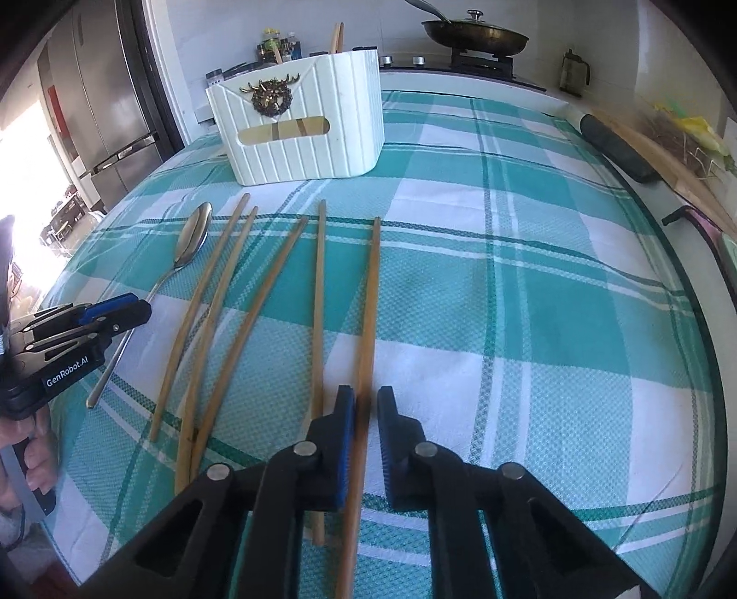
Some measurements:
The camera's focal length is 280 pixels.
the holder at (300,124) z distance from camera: 0.205 m
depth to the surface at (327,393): 0.133 m
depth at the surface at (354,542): 0.091 m
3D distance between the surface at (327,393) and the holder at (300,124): 0.225 m
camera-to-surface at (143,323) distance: 0.171 m
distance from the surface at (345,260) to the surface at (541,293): 0.130 m
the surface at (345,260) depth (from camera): 0.183 m
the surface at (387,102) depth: 0.429 m
